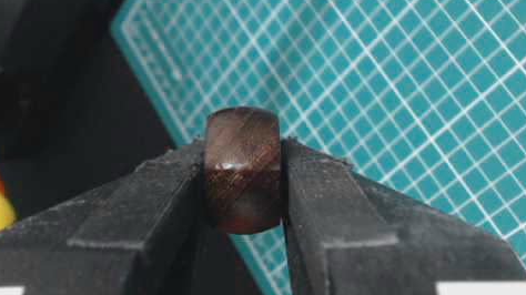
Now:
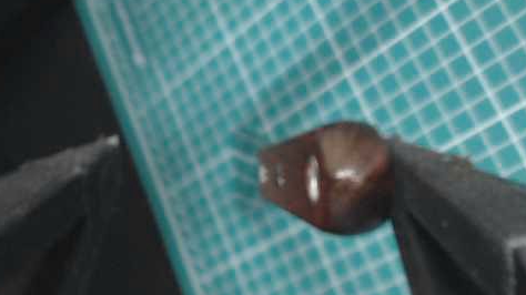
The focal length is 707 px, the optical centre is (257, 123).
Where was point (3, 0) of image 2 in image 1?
[47, 42]
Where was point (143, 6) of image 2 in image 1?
[171, 22]
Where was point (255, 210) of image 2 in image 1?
hidden
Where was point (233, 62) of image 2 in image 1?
[262, 61]
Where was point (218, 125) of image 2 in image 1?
hidden
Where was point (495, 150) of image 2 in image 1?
[518, 101]
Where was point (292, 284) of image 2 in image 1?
hidden
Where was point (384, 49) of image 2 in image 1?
[396, 22]
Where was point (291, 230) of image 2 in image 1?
hidden
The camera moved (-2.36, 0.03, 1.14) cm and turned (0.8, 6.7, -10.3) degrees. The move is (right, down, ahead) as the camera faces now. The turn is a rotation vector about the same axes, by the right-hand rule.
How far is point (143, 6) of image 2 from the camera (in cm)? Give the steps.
In image 1: (171, 22)
Lens distortion: small
Corrected for the turn = (171, 22) rotated by (-0.8, -6.7, 10.3) degrees = (105, 9)
Shift in x = 105 - 143 = -38 px
Pixels from centre = 105 - 257 = -152 px
Depth = (focal length * move right - pixels from centre * move ahead) / shift = (707 * (-2.36) - (-152) * 1.14) / (-38) = (-1668.52 - (-173.28)) / (-38) = -1495.24 / (-38) = 39.3 cm
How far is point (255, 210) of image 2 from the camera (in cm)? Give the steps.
In image 1: hidden, so can't triangulate
Depth by eye ≈ 34.7 cm
